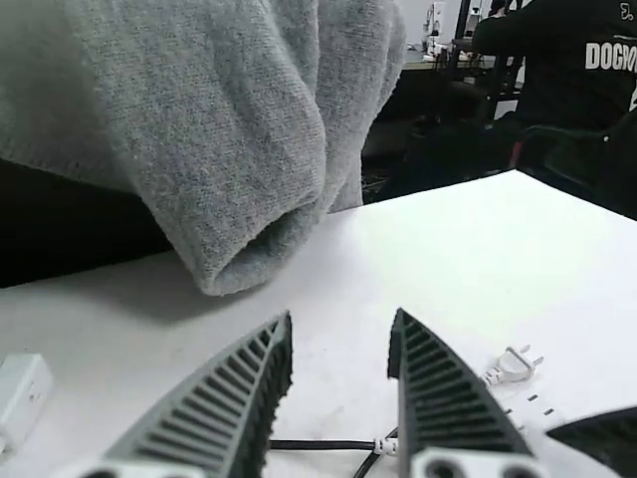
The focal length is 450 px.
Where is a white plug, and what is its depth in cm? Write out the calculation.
Location: (25, 373)
Edges: (26, 354), (26, 437)
Apparent size = 437 − 354 = 83 px
Physical size ≈ 4.7 cm
Depth = focal length × physical size ÷ apparent size = 450 × 4.7 ÷ 83 = 25.5 cm
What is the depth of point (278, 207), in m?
0.309
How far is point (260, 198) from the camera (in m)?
0.304
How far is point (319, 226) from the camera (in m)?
0.406
